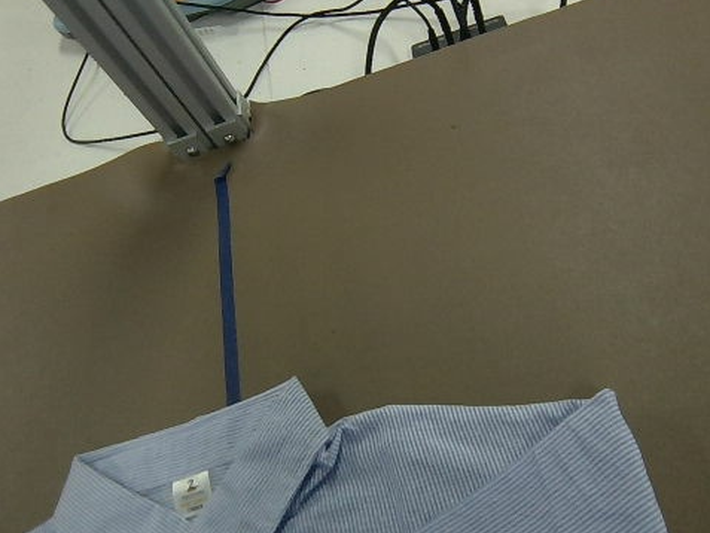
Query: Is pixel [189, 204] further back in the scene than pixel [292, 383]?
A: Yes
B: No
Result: A
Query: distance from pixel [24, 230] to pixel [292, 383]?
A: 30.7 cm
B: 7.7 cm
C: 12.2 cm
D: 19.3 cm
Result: A
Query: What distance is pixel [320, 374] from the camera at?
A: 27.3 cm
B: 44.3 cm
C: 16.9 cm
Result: B
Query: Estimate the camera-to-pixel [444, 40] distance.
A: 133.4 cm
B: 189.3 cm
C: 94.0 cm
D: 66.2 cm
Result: D
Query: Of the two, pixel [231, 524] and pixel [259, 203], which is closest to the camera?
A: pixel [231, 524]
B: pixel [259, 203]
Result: A
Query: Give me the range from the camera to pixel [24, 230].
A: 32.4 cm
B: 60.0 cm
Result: B
